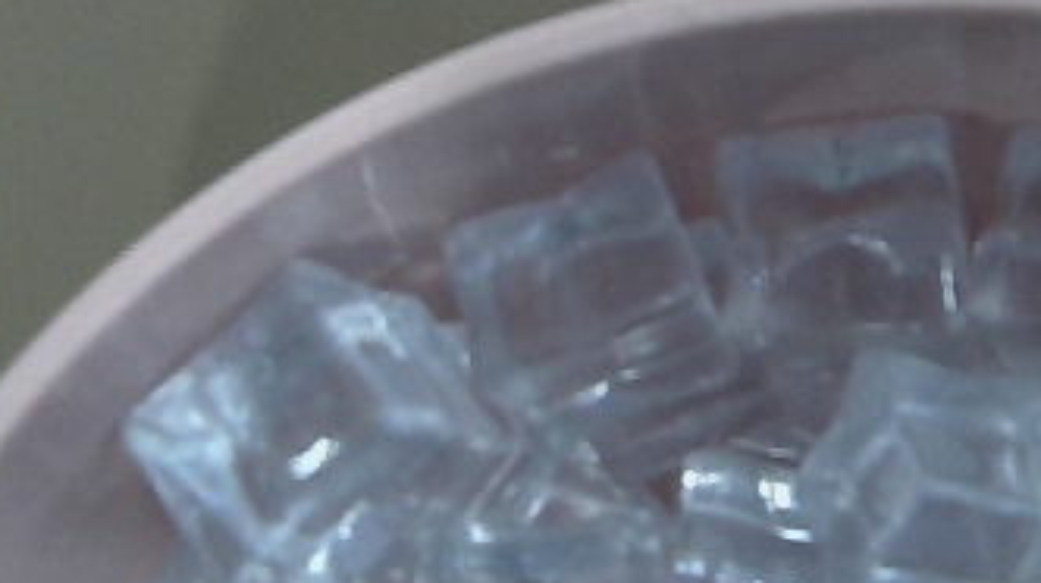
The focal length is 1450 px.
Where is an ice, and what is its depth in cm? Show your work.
Position in the image: (324, 434)
Edges: (206, 568), (446, 343)
Span in the image = sqrt((446 - 206)**2 + (568 - 343)**2) = 329 px
Physical span ~ 3.7 cm
Distance = focal length * physical span / span in the image = 1450 * 3.7 / 329 = 16.3 cm
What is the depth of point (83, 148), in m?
0.23
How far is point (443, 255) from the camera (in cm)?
18.8
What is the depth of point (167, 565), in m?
0.17
